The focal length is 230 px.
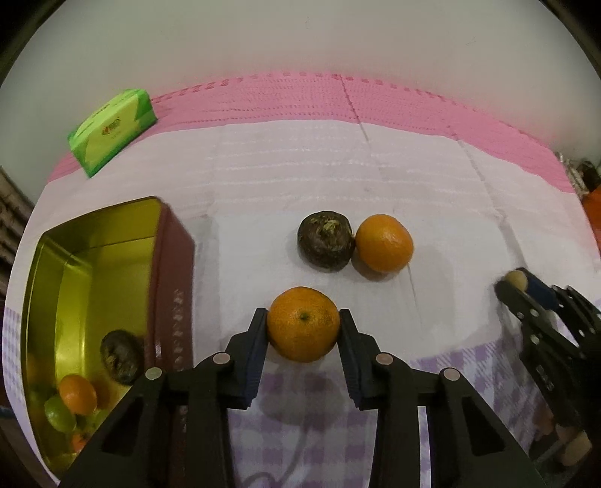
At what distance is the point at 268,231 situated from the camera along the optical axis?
16.7 cm

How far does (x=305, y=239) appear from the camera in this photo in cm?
14.5

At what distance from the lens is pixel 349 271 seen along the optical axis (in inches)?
6.07

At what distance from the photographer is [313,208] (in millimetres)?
176

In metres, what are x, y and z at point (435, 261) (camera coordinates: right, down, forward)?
(0.104, 0.005, 0.158)

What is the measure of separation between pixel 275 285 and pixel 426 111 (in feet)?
1.075

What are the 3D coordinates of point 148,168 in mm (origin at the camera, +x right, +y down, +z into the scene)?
(-169, -94, 201)

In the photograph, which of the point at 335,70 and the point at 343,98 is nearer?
the point at 343,98

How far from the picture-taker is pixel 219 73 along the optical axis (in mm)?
276

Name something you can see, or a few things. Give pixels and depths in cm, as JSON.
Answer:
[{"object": "orange", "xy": [304, 324], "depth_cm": 10.2}]

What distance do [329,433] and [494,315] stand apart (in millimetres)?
157

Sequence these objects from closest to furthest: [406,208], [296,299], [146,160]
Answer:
[296,299]
[406,208]
[146,160]

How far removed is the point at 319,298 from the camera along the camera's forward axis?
0.110m

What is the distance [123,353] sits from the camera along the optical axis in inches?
4.00

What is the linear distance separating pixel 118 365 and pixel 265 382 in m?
0.096

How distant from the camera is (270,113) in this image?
238mm

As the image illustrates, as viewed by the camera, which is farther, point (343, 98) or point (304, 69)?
point (304, 69)

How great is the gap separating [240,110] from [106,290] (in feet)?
0.822
